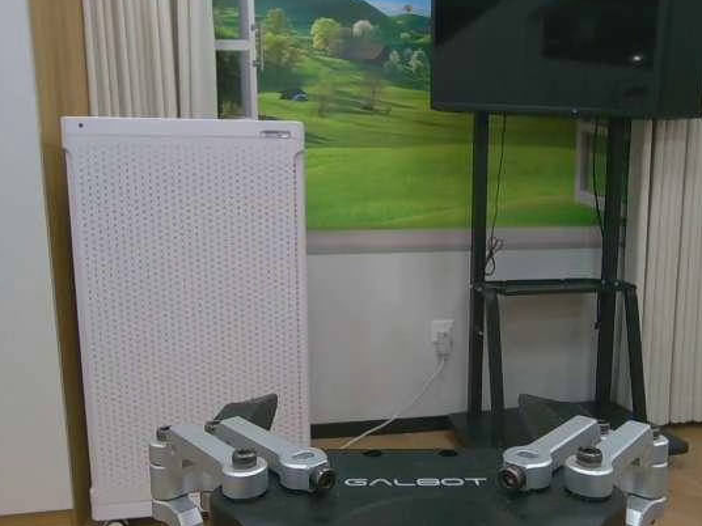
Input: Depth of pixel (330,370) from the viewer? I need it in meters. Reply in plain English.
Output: About 1.91 m.
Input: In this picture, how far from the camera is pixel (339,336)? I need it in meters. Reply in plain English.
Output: The depth is 1.90 m.
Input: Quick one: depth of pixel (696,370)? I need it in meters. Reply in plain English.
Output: It's about 1.90 m away.
